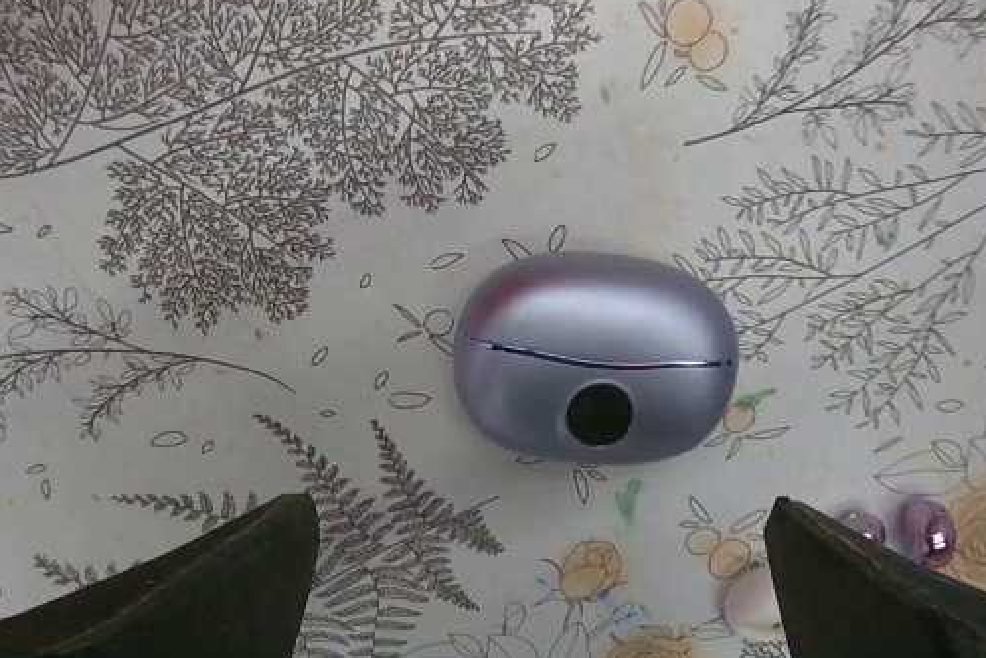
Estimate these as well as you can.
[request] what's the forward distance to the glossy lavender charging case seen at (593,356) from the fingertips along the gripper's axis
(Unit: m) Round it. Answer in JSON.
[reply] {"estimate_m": 0.03}
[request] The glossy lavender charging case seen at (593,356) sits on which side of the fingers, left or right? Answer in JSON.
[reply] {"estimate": "right"}
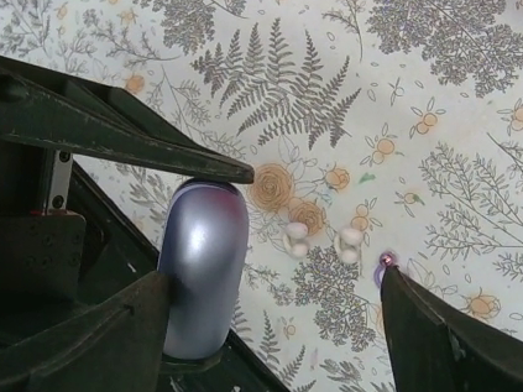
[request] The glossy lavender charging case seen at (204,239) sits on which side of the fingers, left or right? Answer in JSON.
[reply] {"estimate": "left"}
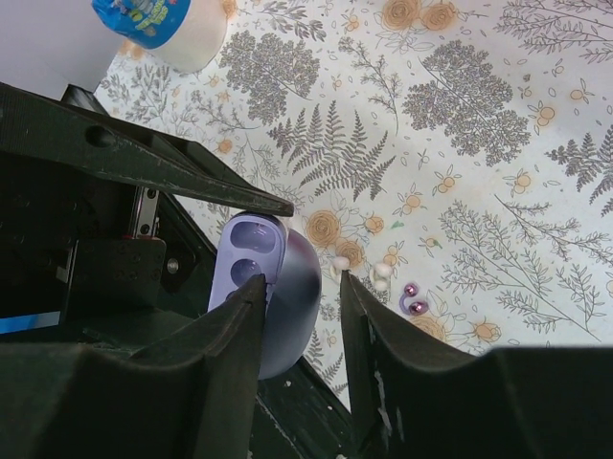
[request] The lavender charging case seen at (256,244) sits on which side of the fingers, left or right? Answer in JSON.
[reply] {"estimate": "left"}
